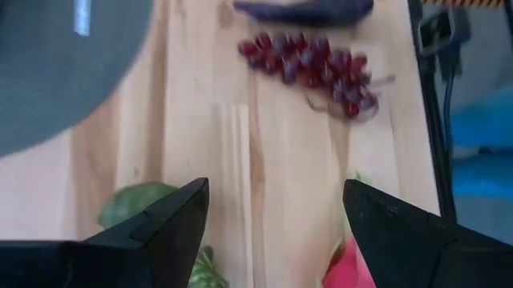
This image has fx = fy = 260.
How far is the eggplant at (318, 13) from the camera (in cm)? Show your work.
Physical span ≈ 14.6 cm
Opposite edges: (245, 13), (370, 13)
Span in pixels = 370 - 245 = 125 px
Distance from the camera = focal length * physical span / span in pixels = 260 * 14.6 / 125 = 30.4 cm
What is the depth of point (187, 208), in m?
0.080
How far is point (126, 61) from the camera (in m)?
0.269
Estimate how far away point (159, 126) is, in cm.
26.5
